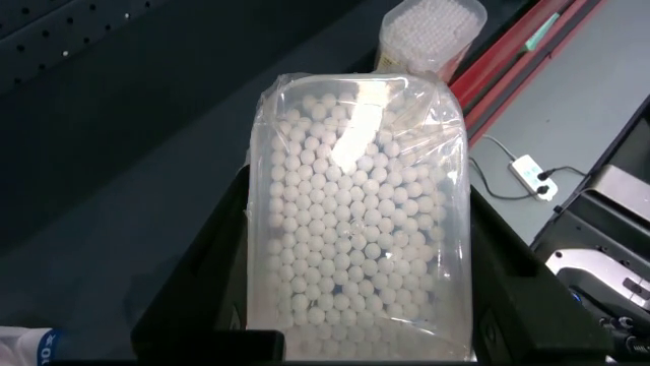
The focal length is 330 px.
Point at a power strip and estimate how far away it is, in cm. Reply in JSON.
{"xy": [524, 168], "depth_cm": 128.3}
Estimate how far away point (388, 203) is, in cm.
10.4
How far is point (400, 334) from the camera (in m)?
0.10
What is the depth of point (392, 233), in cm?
10.3
